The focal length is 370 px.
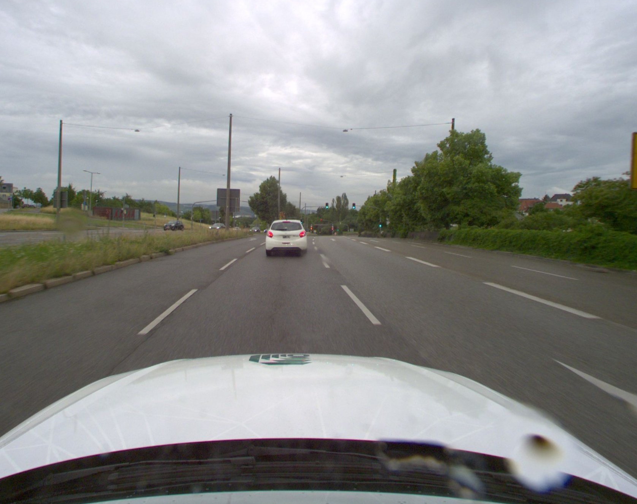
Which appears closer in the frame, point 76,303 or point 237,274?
point 76,303

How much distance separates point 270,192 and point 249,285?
55465 millimetres

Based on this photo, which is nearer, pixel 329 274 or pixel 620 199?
pixel 329 274

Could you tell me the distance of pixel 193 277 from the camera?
9083mm

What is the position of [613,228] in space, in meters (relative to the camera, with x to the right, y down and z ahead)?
(11.07, -1.00, 15.57)

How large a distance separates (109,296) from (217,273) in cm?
318

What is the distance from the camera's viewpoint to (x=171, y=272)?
9875mm

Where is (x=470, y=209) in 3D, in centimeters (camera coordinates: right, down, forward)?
(1107, -325, 2881)

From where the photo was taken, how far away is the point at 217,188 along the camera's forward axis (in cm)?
3549

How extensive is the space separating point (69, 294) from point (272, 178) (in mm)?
57140

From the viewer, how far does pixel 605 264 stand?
1437 cm

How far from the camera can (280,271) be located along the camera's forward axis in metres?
10.1

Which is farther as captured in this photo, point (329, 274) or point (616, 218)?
point (616, 218)

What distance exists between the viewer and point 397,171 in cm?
6469

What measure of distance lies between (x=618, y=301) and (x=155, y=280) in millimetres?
9420

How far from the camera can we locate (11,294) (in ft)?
21.1

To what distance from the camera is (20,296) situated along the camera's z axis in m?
6.57

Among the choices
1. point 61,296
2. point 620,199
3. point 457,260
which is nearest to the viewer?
point 61,296

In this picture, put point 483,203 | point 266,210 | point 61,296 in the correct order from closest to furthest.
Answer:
point 61,296, point 483,203, point 266,210

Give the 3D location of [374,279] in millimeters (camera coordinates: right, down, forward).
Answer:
(1253, 599, 9128)

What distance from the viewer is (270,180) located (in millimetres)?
62407

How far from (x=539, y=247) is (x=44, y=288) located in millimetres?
19681

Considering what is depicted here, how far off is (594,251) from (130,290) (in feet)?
53.4
